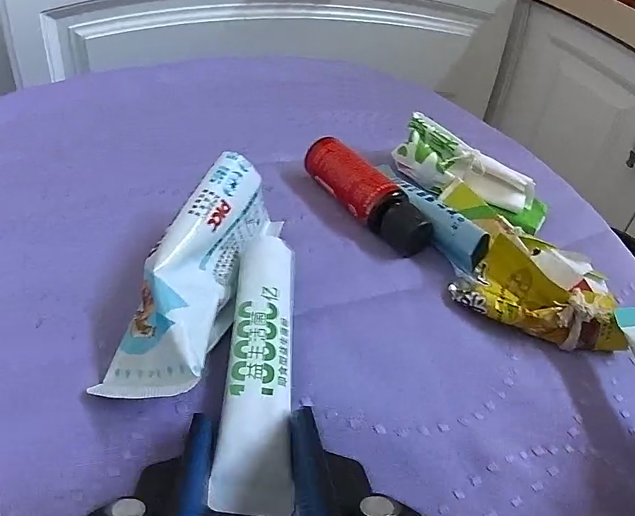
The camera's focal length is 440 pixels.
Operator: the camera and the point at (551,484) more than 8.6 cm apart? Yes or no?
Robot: yes
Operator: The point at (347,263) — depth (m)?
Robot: 0.176 m
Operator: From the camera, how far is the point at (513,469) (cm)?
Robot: 11.9 cm
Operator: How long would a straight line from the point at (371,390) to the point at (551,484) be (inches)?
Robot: 2.8 in
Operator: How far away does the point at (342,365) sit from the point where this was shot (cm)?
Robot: 14.0 cm
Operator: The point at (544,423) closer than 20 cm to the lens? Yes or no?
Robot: yes
